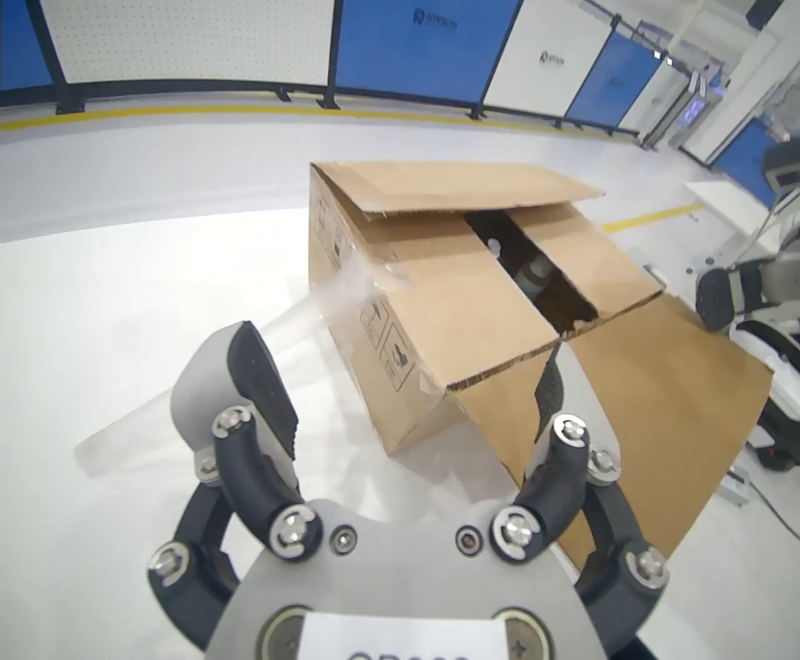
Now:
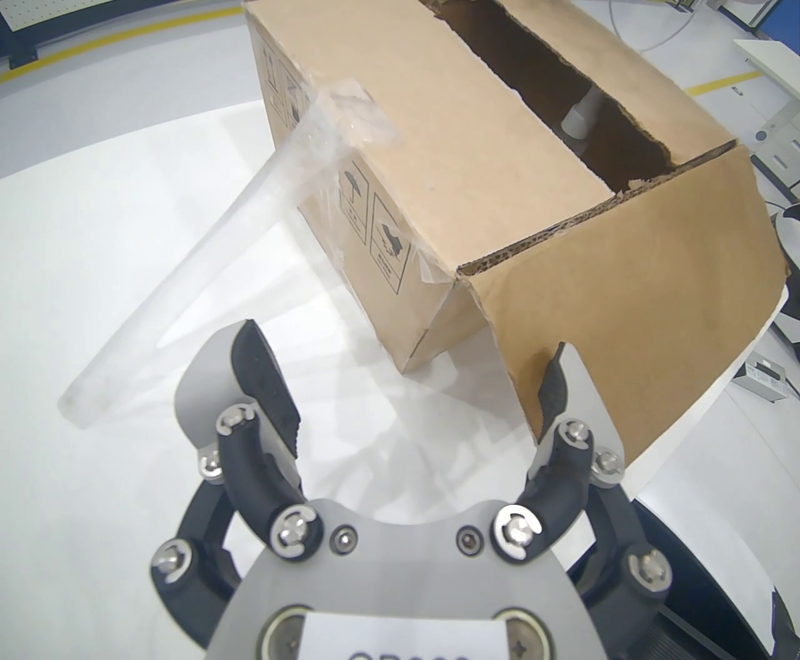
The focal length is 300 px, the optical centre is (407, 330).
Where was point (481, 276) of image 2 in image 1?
[463, 392]
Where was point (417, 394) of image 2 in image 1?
[400, 474]
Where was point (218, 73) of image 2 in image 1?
[249, 161]
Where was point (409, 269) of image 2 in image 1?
[411, 378]
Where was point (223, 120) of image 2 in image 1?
[264, 222]
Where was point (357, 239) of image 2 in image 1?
[370, 344]
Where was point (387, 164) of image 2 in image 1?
[403, 306]
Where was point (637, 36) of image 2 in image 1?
[605, 171]
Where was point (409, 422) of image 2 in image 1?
[390, 501]
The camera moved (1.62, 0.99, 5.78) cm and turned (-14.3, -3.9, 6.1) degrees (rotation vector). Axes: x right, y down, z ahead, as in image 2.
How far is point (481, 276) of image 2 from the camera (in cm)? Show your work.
Same point in image 1: (463, 392)
Lens distortion: small
Without the rotation = (463, 392) rotated by (14.3, 3.9, -6.1) degrees = (486, 309)
Shift in y = 309 - 276 = 33 px
Pixels from centre = 309 - 330 = -21 px
Depth = (focal length * move down - pixels from centre * move ahead) / shift = (300 * 0.99 - (-21) * 5.78) / 33 = (297 - (-121.38)) / 33 = 418.38 / 33 = 12.7 cm
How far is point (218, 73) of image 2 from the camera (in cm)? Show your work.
Same point in image 1: (249, 161)
Lens distortion: too large to triangulate
Estimated depth ≈ 129.1 cm
